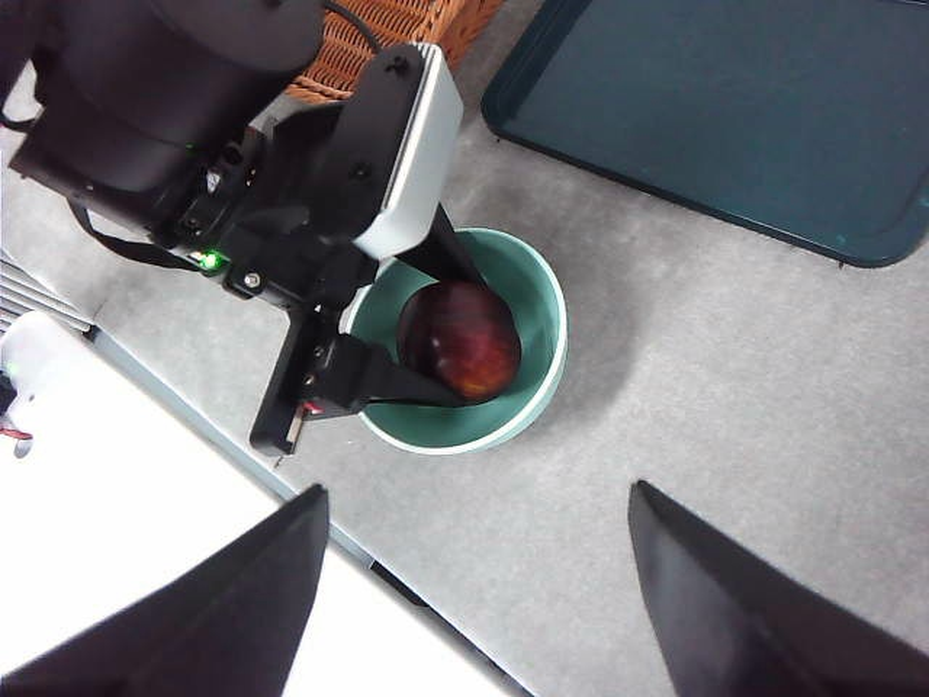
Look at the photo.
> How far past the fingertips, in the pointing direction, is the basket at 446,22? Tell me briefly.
Estimated 33.5 centimetres.
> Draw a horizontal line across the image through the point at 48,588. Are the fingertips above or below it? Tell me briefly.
In the image, the fingertips are above the point at 48,588.
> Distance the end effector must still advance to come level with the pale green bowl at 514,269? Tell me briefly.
22.5 centimetres from the fingertips.
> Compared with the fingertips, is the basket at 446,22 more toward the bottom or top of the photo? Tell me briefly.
The basket at 446,22 is closer to the top edge than the fingertips.
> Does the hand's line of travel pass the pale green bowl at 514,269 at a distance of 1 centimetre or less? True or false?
False.
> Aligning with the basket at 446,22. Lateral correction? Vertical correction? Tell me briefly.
About 1.8 centimetres to the left and 11.1 centimetres up.
